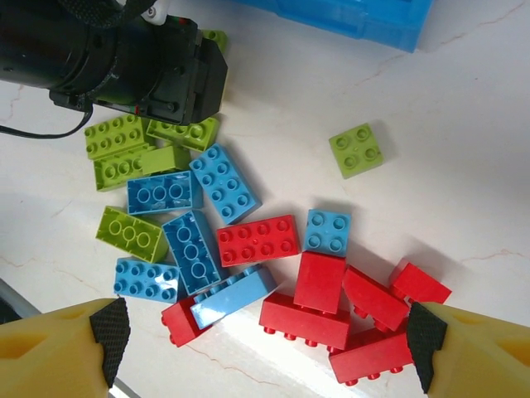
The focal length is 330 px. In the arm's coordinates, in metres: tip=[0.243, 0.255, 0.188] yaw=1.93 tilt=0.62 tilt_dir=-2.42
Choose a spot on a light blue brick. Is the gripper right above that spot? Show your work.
Light blue brick: pixel (328, 227)
Spot straight below the gripper: (316, 266)
Offset right in the picture ≈ 0.008 m
Offset up in the picture ≈ 0.028 m
Picture right, in the arm's axes = (cos(yaw), sin(yaw)) = (cos(1.93), sin(1.93)) = (-0.352, 0.936)
Picture up, in the arm's axes = (-sin(yaw), cos(yaw)) = (-0.936, -0.352)
Move = offset right × picture right + offset up × picture up = 0.008 × (-0.352, 0.936) + 0.028 × (-0.936, -0.352) = (-0.029, -0.002) m
Goal = tip + move = (0.243, 0.255) + (-0.029, -0.002) = (0.214, 0.253) m
Length of the move = √((-0.029)² + (-0.002)²) = 0.029 m
Lined up (within 0.02 m)? 0.029 ≥ 0.02, so no
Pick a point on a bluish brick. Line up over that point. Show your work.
Bluish brick: pixel (218, 173)
Spot straight below the gripper: (316, 266)
Offset right in the picture ≈ -0.080 m
Offset up in the picture ≈ 0.072 m
Picture right, in the arm's axes = (cos(yaw), sin(yaw)) = (cos(1.93), sin(1.93)) = (-0.352, 0.936)
Picture up, in the arm's axes = (-sin(yaw), cos(yaw)) = (-0.936, -0.352)
Move = offset right × picture right + offset up × picture up = -0.080 × (-0.352, 0.936) + 0.072 × (-0.936, -0.352) = (-0.039, -0.100) m
Goal = tip + move = (0.243, 0.255) + (-0.039, -0.100) = (0.204, 0.155) m
Length of the move = √((-0.039)² + (-0.100)²) = 0.107 m
Lined up before moving (within 0.02 m)? 0.107 ≥ 0.02, so no
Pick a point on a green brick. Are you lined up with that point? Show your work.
Green brick: pixel (135, 235)
Spot straight below the gripper: (316, 266)
Offset right in the picture ≈ -0.159 m
Offset up in the picture ≈ 0.020 m
Picture right, in the arm's axes = (cos(yaw), sin(yaw)) = (cos(1.93), sin(1.93)) = (-0.352, 0.936)
Picture up, in the arm's axes = (-sin(yaw), cos(yaw)) = (-0.936, -0.352)
Move = offset right × picture right + offset up × picture up = -0.159 × (-0.352, 0.936) + 0.020 × (-0.936, -0.352) = (0.037, -0.156) m
Goal = tip + move = (0.243, 0.255) + (0.037, -0.156) = (0.280, 0.099) m
Length of the move = √(0.037² + (-0.156)²) = 0.160 m
Lined up (within 0.02 m)? 0.160 ≥ 0.02, so no
